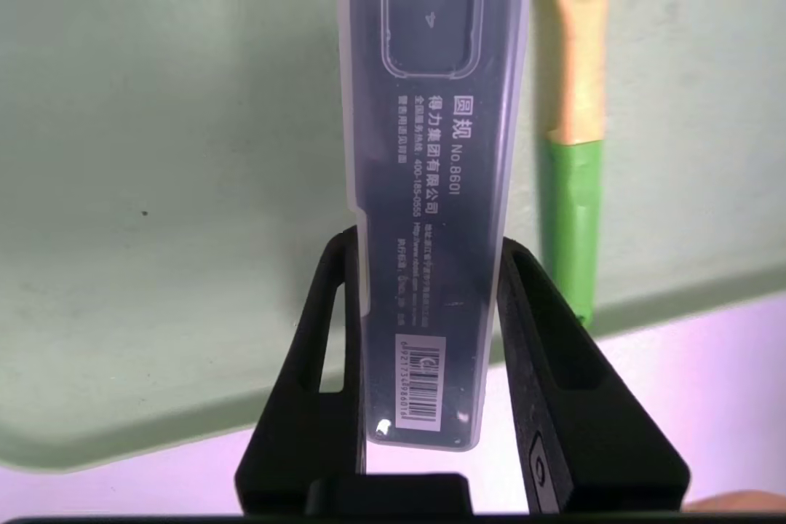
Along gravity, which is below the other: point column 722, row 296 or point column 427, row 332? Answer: point column 722, row 296
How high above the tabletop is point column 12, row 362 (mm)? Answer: around 0mm
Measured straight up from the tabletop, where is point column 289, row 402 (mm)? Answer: around 83mm
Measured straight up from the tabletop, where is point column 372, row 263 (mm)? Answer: around 37mm
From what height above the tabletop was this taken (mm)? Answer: around 155mm
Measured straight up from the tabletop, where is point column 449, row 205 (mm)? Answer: around 44mm
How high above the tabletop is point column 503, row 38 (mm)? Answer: around 48mm
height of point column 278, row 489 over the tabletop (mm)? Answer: around 101mm
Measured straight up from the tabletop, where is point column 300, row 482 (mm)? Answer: around 101mm
